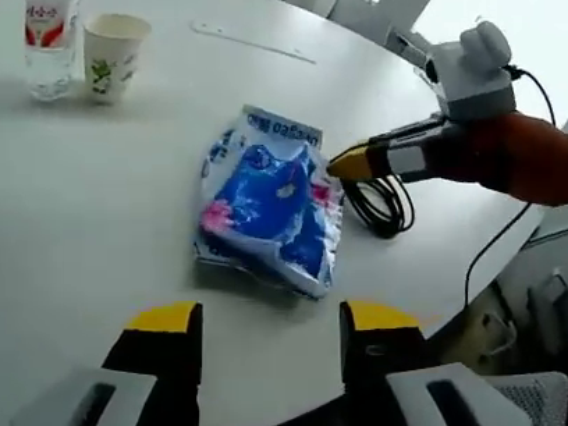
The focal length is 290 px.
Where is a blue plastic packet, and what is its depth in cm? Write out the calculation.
Location: (270, 198)
Edge pixels: (201, 175), (340, 222)
Size in pixels = √((340 − 201)² + (222 − 175)²) = 147 px
Physical size ≈ 12.6 cm
Distance from the camera = focal length × physical size / size in pixels = 290 × 12.6 / 147 = 24.9 cm
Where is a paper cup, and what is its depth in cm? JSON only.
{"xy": [106, 77], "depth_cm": 24.0}
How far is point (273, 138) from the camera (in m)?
0.332
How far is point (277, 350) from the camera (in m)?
0.181
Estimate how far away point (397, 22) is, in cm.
257.5
